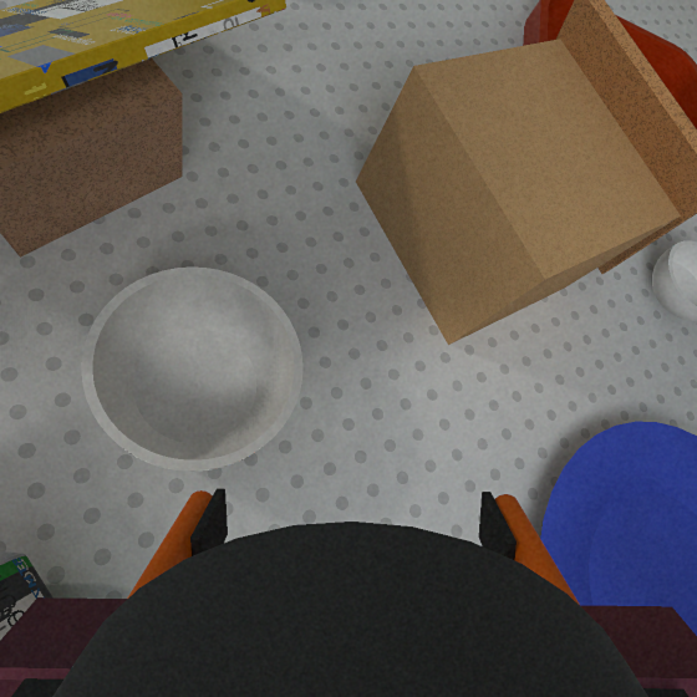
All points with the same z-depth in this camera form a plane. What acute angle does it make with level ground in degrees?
26 deg
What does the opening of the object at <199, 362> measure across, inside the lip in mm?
74 millimeters
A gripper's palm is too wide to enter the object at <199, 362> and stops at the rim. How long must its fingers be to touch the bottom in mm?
33 millimeters
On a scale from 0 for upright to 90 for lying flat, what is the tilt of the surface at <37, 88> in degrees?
35 deg
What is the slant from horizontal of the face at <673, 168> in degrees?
67 deg
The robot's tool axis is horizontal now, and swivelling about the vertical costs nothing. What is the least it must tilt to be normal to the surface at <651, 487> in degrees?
68 deg
